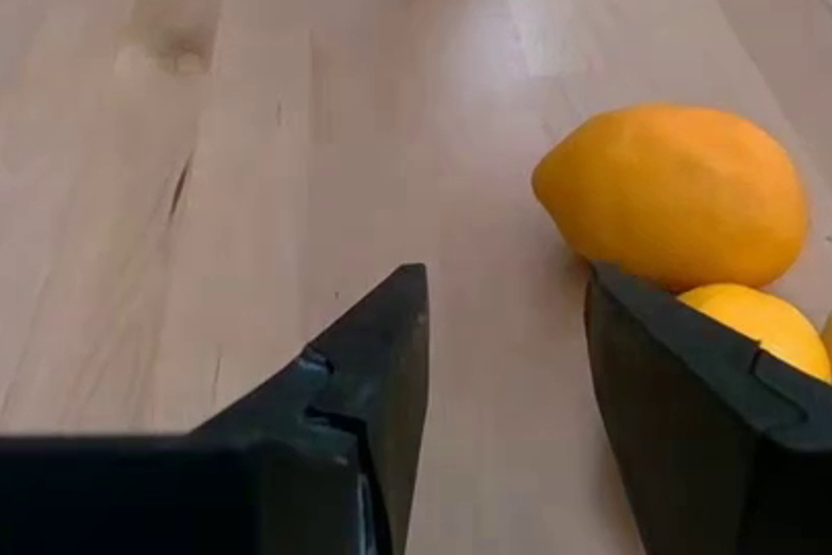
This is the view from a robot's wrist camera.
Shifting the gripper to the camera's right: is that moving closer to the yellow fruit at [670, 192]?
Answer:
yes
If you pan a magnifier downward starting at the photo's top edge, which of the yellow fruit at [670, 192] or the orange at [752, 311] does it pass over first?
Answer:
the yellow fruit
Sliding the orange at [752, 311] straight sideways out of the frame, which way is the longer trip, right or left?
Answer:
left
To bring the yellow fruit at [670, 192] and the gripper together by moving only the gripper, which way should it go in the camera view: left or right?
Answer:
right
